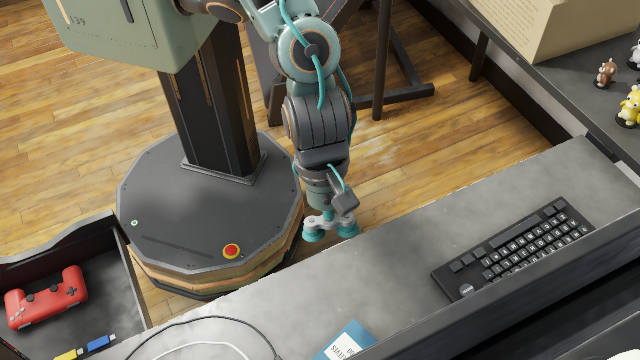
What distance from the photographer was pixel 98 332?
1.027 meters

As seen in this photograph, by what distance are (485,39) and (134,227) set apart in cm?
143.5

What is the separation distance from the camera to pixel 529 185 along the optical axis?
1.033m

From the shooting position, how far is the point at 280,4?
57.1cm

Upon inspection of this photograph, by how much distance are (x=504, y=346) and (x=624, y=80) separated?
0.935 meters

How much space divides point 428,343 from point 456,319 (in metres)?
0.024

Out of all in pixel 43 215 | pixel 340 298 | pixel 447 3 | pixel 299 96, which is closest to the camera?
pixel 299 96

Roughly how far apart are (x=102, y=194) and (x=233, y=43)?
0.957 meters

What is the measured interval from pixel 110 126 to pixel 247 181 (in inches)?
32.48

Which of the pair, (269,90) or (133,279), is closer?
(133,279)

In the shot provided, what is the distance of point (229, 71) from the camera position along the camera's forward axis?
4.353ft

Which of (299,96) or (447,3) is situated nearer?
(299,96)

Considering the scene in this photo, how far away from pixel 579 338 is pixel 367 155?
1.600 metres

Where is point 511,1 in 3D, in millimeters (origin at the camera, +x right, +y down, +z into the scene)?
(408, -380, 1165)

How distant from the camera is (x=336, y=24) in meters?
1.884

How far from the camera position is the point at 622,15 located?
1.167m

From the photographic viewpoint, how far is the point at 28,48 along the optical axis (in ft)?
8.083

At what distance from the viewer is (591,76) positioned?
1.148 metres

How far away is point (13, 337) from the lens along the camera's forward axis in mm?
1025

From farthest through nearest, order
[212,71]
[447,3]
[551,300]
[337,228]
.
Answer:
[447,3] > [212,71] > [337,228] > [551,300]

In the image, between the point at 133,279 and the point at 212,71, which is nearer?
the point at 133,279

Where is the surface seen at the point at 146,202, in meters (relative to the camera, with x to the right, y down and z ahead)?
(-0.516, 0.067, 1.627)

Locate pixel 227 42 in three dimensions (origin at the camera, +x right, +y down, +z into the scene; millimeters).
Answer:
(-214, -318, 1266)
